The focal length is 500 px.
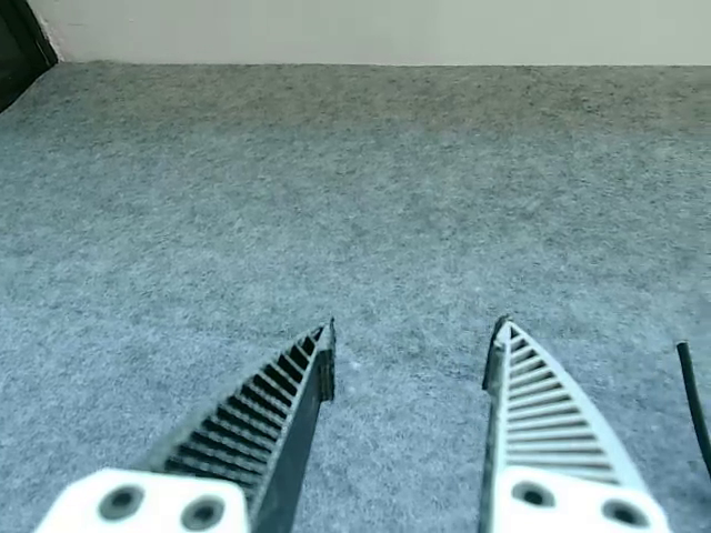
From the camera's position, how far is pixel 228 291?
0.949ft

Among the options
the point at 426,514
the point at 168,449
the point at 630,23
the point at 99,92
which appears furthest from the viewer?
the point at 99,92

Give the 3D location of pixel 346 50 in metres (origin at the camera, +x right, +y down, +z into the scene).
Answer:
(-0.010, -0.193, 0.451)

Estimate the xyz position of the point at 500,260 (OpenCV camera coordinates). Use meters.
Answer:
(0.084, -0.003, 0.292)

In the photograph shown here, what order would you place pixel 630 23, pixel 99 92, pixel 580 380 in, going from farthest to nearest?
1. pixel 99 92
2. pixel 630 23
3. pixel 580 380

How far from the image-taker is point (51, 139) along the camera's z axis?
432 mm

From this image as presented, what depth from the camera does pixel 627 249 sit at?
291mm

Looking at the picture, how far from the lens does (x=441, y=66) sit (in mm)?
475

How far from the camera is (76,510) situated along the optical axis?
0.071 meters

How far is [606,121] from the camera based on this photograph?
15.26 inches

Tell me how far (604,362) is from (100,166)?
37.6cm

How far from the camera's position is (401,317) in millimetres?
267

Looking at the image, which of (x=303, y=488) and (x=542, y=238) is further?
(x=542, y=238)

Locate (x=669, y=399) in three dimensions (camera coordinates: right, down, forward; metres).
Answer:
(0.138, 0.059, 0.223)

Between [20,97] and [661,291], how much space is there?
580 mm

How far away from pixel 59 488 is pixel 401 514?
0.478ft

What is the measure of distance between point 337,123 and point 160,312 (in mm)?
218

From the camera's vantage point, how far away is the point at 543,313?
0.861ft

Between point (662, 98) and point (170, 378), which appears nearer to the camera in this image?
point (170, 378)

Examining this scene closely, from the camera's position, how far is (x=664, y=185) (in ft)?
1.075

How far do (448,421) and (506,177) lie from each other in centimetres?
19.1

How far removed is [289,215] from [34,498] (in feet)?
0.662

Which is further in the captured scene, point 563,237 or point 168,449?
point 563,237
